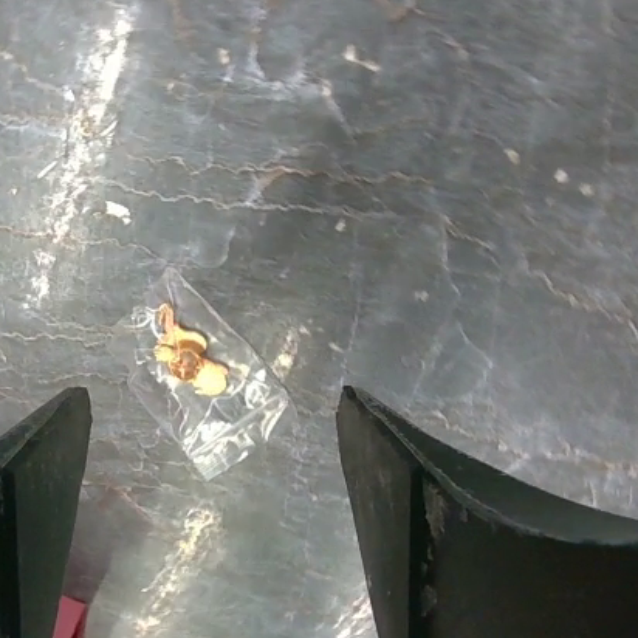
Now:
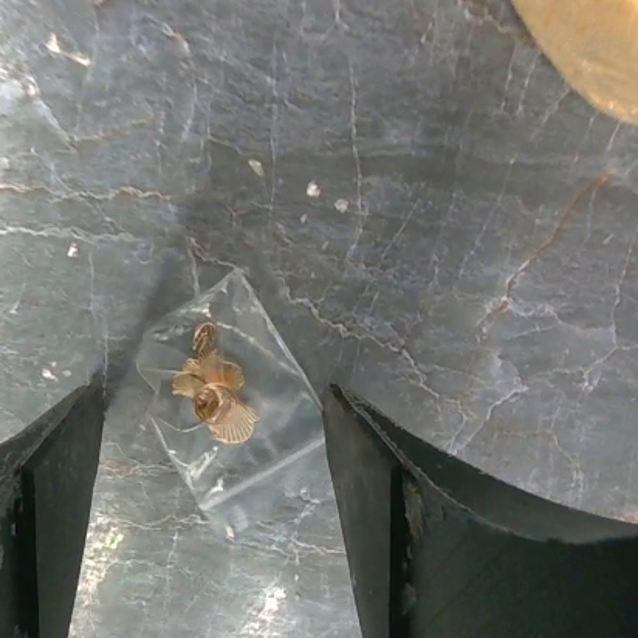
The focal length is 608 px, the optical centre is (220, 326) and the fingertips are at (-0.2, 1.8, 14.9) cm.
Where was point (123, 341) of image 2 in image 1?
[373, 304]
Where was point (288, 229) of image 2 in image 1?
[534, 210]
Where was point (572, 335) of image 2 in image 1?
out of view
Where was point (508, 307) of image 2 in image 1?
out of view
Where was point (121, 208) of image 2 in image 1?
[388, 190]
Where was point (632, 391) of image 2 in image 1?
out of view
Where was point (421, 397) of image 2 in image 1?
out of view
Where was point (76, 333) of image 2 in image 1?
[333, 296]
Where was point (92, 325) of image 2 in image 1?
[348, 290]
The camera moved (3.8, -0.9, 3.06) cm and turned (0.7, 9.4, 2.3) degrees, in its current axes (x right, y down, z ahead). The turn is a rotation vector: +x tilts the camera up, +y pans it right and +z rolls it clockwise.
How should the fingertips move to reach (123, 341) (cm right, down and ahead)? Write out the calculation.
Match in image 1: (373, 304)
Lens distortion: small
With the camera's turn undone = (373, 304) rotated by (-0.7, -9.4, -2.3) degrees = (269, 308)
Parallax in x = 269 - 123 = 146 px
Pixels from centre = 269 - 220 = 49 px
Depth = (focal length · move right - pixels from centre · move ahead) / parallax = (608 · 3.8 - 49 · 3.06) / 146 = (2310.4 - 149.94) / 146 = 2160.46 / 146 = 14.8 cm
Right of the camera = (x - centre x) · depth / focal length = (123 - 220) · 14.8 / 608 = -2.4 cm
Down from the camera = (y - centre y) · depth / focal length = (341 - 326) · 14.8 / 608 = 0.4 cm
From the fingertips = (right, down, depth) - fingertips = (-2.4, 0.4, 14.8) - (-0.2, 1.8, 14.9) = (-2.2, -1.4, -0.1) cm
Would closing now pinch that exact spot? maybe
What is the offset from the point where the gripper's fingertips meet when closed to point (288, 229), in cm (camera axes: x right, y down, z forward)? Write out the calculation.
Match in image 1: (534, 210)
Lens distortion: small
With the camera's turn undone = (534, 210) rotated by (-0.7, -9.4, -2.3) degrees = (412, 215)
Parallax in x = 412 - 288 = 124 px
Pixels from centre = 412 - 220 = 192 px
Depth = (focal length · move right - pixels from centre · move ahead) / parallax = (608 · 3.8 - 192 · 3.06) / 124 = (2310.4 - 587.52) / 124 = 1722.88 / 124 = 13.9 cm
Right of the camera = (x - centre x) · depth / focal length = (288 - 220) · 13.9 / 608 = 1.6 cm
Down from the camera = (y - centre y) · depth / focal length = (229 - 326) · 13.9 / 608 = -2.2 cm
From the fingertips = (right, down, depth) - fingertips = (1.6, -2.2, 13.9) - (-0.2, 1.8, 14.9) = (1.8, -4.0, -1.0) cm
Would closing now pinch that exact spot? no
